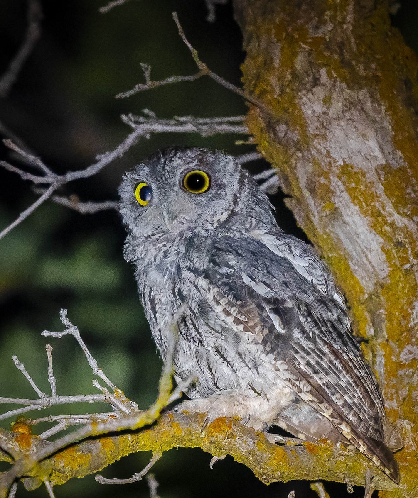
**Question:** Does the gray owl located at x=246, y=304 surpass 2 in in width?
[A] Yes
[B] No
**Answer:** A

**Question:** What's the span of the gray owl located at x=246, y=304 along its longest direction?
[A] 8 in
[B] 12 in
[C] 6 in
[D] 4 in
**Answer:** A

